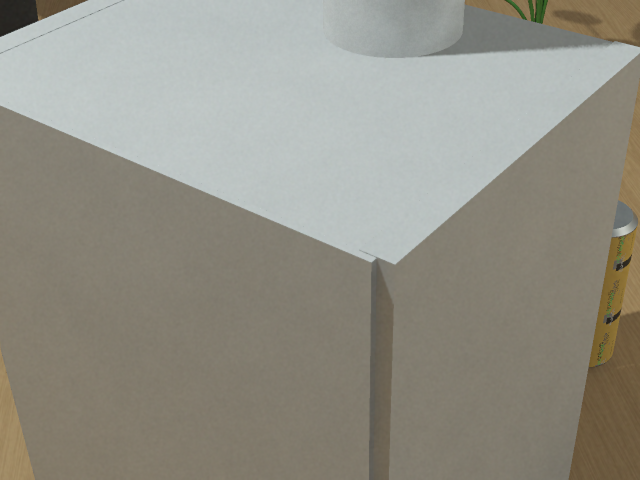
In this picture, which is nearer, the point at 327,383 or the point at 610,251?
the point at 327,383

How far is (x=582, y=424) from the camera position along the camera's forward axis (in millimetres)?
758

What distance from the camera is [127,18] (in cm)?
57.2

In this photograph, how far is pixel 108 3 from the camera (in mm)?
590

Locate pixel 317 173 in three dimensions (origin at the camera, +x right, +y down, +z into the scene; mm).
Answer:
(-1, -28, 432)

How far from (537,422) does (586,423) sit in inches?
6.88

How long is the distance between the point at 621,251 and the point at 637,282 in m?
0.17

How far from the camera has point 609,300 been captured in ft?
2.51

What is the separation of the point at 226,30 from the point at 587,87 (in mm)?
196

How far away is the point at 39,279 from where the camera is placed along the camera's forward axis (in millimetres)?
549

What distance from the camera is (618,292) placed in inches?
30.12

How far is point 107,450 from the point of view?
59.9 cm

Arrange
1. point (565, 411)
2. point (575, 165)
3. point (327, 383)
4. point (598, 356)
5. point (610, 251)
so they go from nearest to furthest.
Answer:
1. point (327, 383)
2. point (575, 165)
3. point (565, 411)
4. point (610, 251)
5. point (598, 356)

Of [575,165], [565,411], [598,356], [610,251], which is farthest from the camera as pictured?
[598,356]

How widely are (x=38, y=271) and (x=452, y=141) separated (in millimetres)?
238

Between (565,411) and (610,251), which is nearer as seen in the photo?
(565,411)

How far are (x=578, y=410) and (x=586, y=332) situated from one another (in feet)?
0.24

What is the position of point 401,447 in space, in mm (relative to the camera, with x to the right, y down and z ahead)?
(36, 90, 443)

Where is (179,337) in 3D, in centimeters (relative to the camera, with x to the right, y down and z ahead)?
(-6.7, 4.7, 48.8)

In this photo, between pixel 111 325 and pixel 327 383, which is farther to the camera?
pixel 111 325

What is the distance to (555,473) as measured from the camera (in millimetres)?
677

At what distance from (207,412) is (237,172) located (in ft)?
0.45

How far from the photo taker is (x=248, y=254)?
42.3cm
